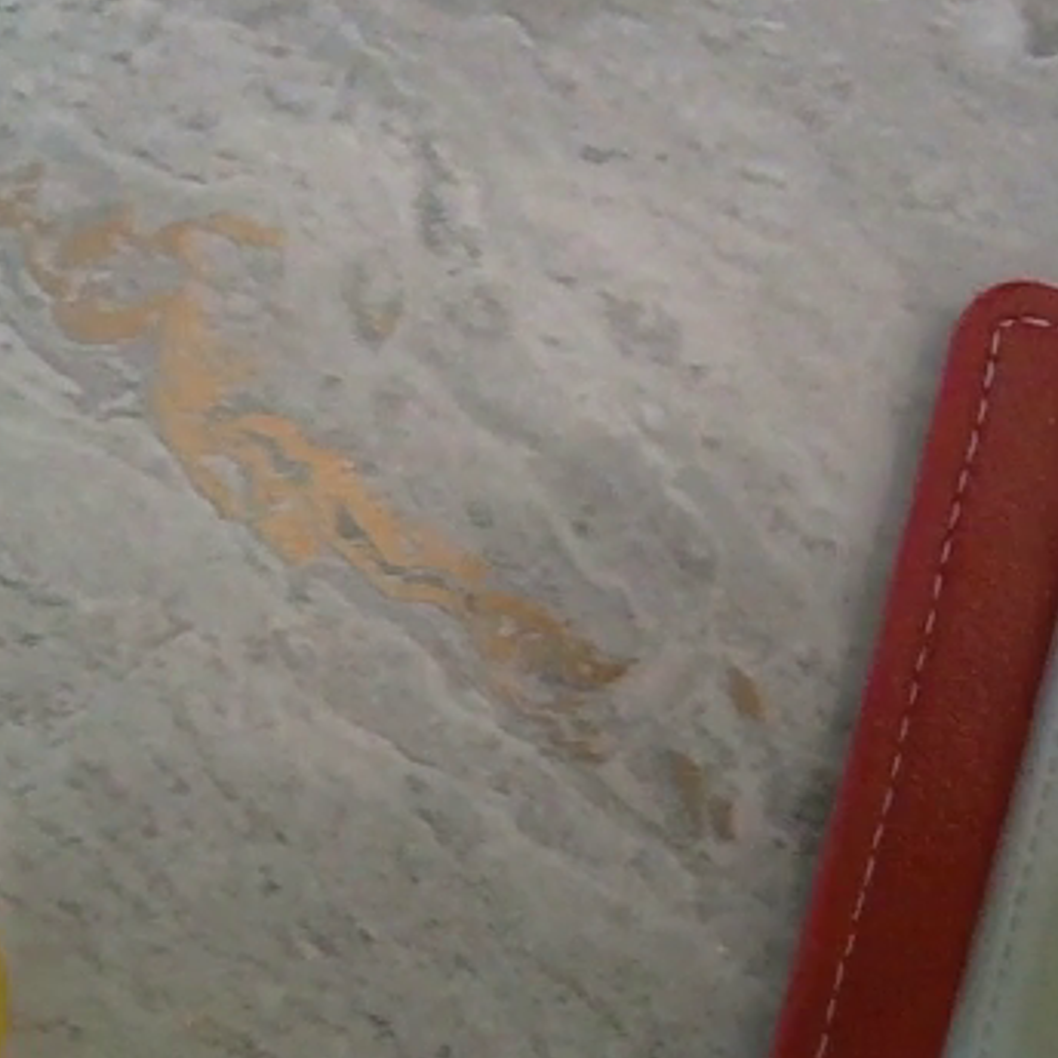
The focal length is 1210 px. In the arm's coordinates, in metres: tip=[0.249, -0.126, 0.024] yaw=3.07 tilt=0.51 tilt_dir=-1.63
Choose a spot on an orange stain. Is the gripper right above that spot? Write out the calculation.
Orange stain: pixel (269, 478)
Going straight down, the gripper lands at: (599, 931)
Offset right in the image ≈ -0.029 m
Offset up in the image ≈ 0.040 m
Image right, in the arm's axes = (cos(yaw), sin(yaw)) = (cos(3.07), sin(3.07)) = (-0.997, 0.072)
Image up, in the arm's axes = (-sin(yaw), cos(yaw)) = (-0.072, -0.997)
Move = offset right × image right + offset up × image up = -0.029 × (-0.997, 0.072) + 0.040 × (-0.072, -0.997) = (0.026, -0.042) m
Target = tip + move = (0.249, -0.126) + (0.026, -0.042) = (0.275, -0.168) m
Distance to move = √(0.026² + (-0.042)²) = 0.049 m
Lined up (within 0.02 m)? 0.049 ≥ 0.02, so no
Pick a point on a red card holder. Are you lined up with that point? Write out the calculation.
Red card holder: pixel (1041, 355)
Going straight down, the gripper lands at: (599, 931)
Offset right in the image ≈ 0.039 m
Offset up in the image ≈ 0.050 m
Image right, in the arm's axes = (cos(yaw), sin(yaw)) = (cos(3.07), sin(3.07)) = (-0.997, 0.072)
Image up, in the arm's axes = (-sin(yaw), cos(yaw)) = (-0.072, -0.997)
Move = offset right × image right + offset up × image up = 0.039 × (-0.997, 0.072) + 0.050 × (-0.072, -0.997) = (-0.042, -0.047) m
Target = tip + move = (0.249, -0.126) + (-0.042, -0.047) = (0.207, -0.173) m
Distance to move = √((-0.042)² + (-0.047)²) = 0.063 m
Lined up (within 0.02 m)? 0.063 ≥ 0.02, so no
